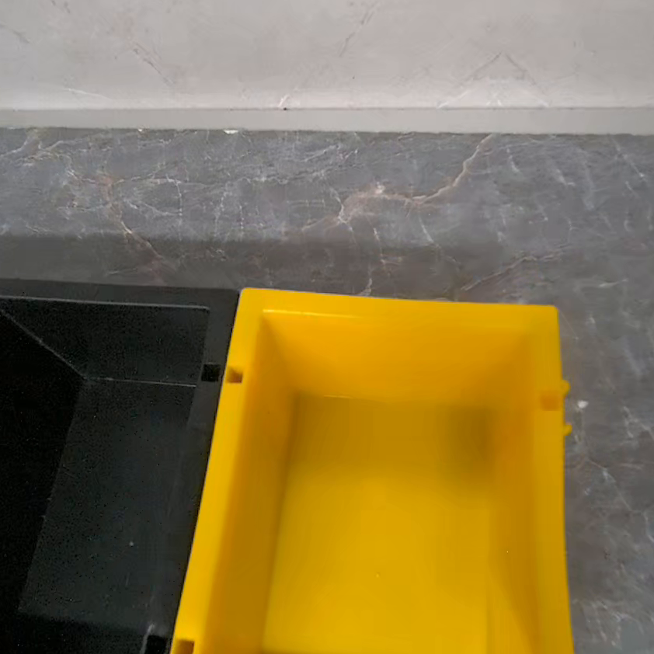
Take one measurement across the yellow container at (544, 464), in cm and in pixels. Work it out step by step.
Real size ~ 11.8 cm
Opposite edges: (209, 464), (564, 516)
Apparent size = sqrt((564 - 209)**2 + (516 - 464)**2) = 359 px
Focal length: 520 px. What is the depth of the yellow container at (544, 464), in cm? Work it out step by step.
Depth = focal length * real size / apparent size = 520 * 11.8 / 359 = 17.1 cm
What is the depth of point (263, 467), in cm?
21.4
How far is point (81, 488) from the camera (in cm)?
26.4
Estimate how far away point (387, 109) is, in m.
0.350
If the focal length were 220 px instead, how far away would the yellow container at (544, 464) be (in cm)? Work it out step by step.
Depth = focal length * real size / apparent size = 220 * 11.8 / 359 = 7.2 cm
